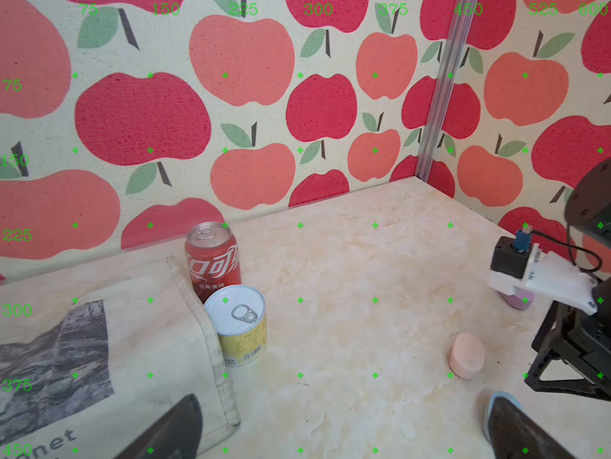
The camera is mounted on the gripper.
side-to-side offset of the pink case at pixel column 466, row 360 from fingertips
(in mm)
161 mm to the right
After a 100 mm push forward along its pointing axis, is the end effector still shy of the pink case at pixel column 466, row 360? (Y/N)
Y
